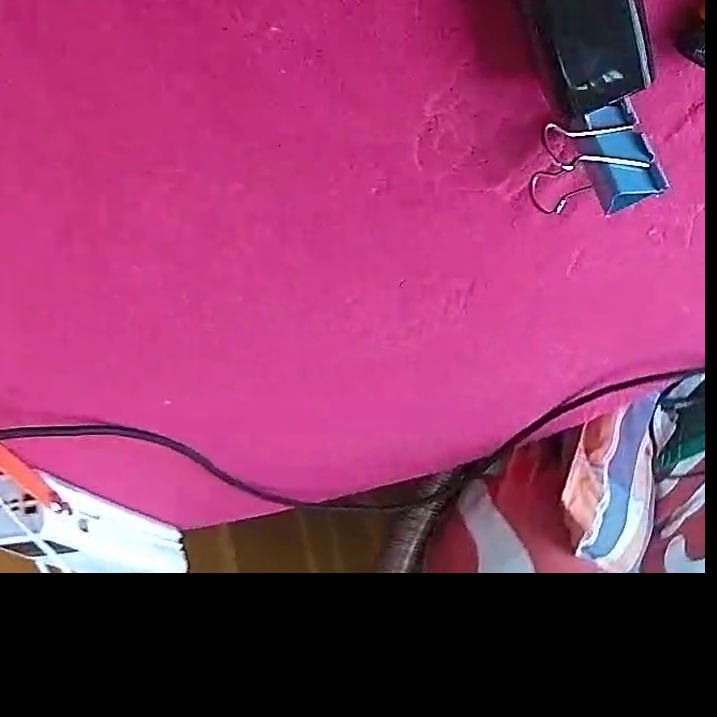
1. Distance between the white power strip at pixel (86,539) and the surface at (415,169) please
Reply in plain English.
About 323 millimetres, straight-line.
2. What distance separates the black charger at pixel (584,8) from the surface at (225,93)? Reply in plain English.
93 millimetres or so.
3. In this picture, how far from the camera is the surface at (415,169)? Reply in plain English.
Depth: 199 millimetres.
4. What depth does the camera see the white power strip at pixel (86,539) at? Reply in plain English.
Looks like 367 millimetres.
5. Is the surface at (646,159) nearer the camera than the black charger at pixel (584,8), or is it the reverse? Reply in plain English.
That's the black charger at pixel (584,8).
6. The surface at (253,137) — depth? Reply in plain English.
Depth: 179 millimetres.
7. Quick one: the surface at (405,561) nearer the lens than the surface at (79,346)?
No.
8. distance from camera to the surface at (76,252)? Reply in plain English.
209 millimetres or so.
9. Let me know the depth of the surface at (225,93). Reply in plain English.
Its depth is about 165 millimetres.
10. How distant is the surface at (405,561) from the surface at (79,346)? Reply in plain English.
roughly 287 millimetres
